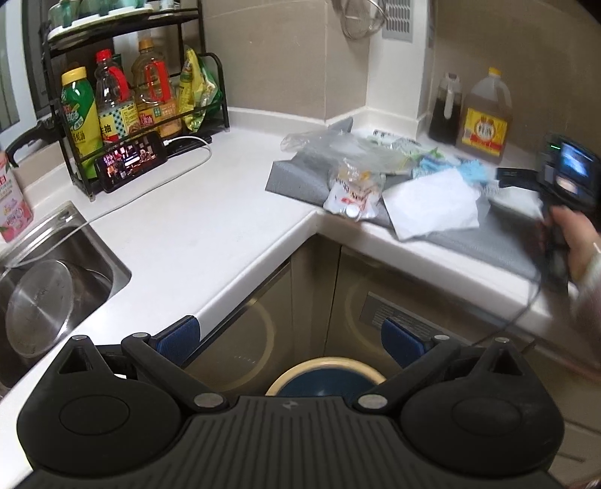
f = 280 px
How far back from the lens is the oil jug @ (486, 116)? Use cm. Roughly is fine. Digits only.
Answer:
55
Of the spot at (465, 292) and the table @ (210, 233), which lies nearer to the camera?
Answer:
spot at (465, 292)
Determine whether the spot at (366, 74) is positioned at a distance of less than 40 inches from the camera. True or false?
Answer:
true
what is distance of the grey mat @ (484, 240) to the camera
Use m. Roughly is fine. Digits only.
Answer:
0.34
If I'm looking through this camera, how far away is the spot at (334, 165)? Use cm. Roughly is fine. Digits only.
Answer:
42
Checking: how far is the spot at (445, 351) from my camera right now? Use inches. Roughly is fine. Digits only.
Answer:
3
